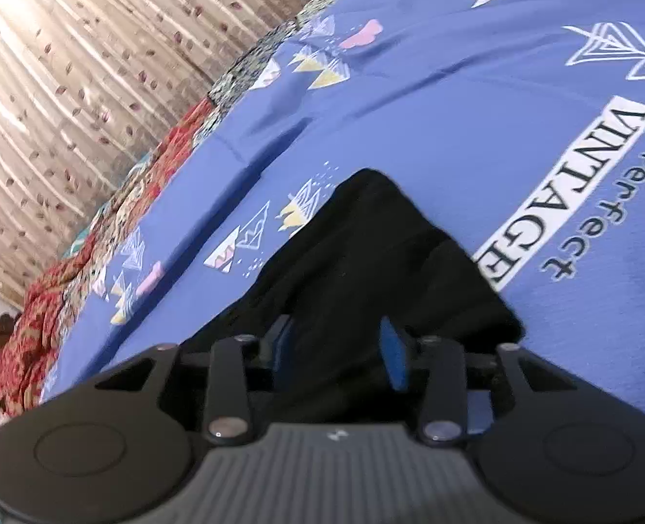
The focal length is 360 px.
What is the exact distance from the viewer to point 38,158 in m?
0.961

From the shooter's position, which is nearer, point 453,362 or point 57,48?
point 453,362

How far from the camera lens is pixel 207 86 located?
106.0 centimetres

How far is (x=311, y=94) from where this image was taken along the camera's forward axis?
0.426 m

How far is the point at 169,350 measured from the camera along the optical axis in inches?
3.27

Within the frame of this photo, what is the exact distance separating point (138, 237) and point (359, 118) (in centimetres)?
37.3

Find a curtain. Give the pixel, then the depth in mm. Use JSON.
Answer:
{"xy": [76, 48], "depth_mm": 842}

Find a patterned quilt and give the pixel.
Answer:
[52,305]

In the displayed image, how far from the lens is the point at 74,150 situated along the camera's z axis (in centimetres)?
100.2

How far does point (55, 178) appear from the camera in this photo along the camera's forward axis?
1.018m

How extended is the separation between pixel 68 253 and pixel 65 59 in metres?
0.681

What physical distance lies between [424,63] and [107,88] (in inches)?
43.56

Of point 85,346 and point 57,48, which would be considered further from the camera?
point 57,48

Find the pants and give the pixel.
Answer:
[368, 256]

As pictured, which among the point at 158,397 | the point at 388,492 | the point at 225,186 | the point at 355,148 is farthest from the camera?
the point at 225,186

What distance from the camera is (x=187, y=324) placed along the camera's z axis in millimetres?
361

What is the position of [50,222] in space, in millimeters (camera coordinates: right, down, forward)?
(-1023, -134, 1083)

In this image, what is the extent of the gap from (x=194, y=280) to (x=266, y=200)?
12.9cm

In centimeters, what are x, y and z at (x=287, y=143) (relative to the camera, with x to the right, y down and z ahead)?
(-4.4, -14.3, 42.7)

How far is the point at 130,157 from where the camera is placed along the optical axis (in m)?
1.093
